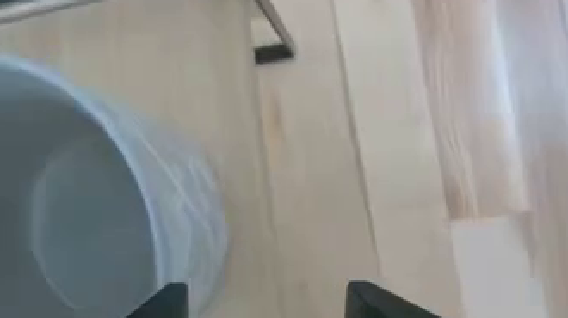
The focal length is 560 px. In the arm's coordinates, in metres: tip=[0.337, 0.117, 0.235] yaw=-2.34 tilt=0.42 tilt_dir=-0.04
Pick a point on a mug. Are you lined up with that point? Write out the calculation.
Mug: at (6, 253)
Where the gripper would land: (346, 218)
Error right in the picture ≈ -0.113 m
Error up in the picture ≈ -0.005 m
Picture right, in the arm's axes = (cos(yaw), sin(yaw)) = (cos(-2.34), sin(-2.34)) = (-0.696, -0.718)
Picture up, in the arm's axes = (-sin(yaw), cos(yaw)) = (0.718, -0.696)
Move = error right × picture right + error up × picture up = -0.113 × (-0.696, -0.718) + (-0.005) × (0.718, -0.696) = (0.075, 0.085) m
New position = tip + move = (0.337, 0.117) + (0.075, 0.085) = (0.412, 0.202) m
Distance to move = √(0.075² + 0.085²) = 0.113 m
Lined up (within 0.02 m)? 0.113 ≥ 0.02, so no
